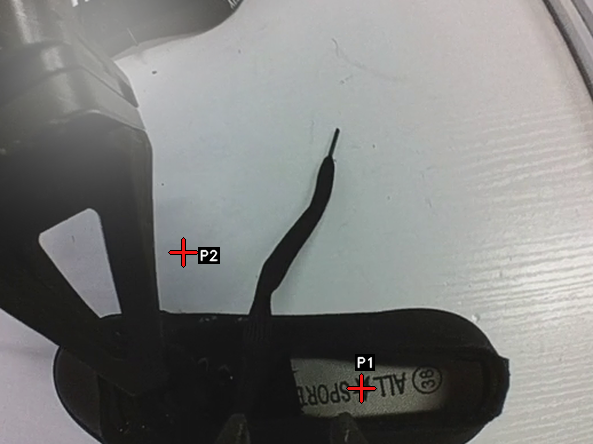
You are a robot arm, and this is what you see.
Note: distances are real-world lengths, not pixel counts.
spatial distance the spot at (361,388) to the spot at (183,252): 136 millimetres
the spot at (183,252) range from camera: 234 millimetres
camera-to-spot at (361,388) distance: 158 millimetres
